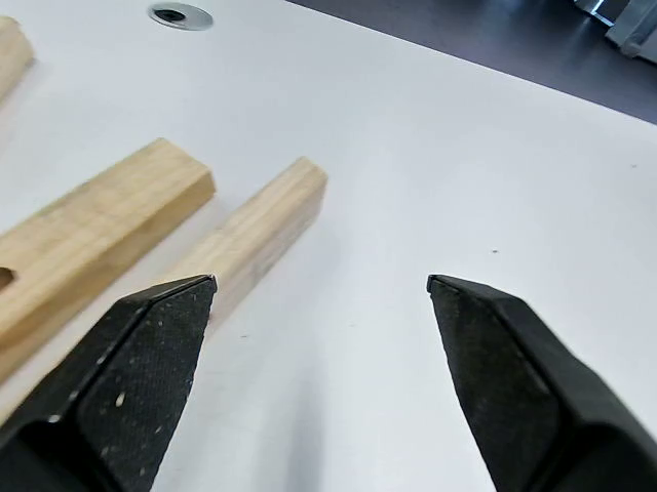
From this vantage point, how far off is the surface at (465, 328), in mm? Estimated at 77 millimetres.
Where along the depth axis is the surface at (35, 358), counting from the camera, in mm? Estimated at 118 millimetres.
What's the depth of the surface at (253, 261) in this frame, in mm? It's roughly 138 millimetres from the lens.
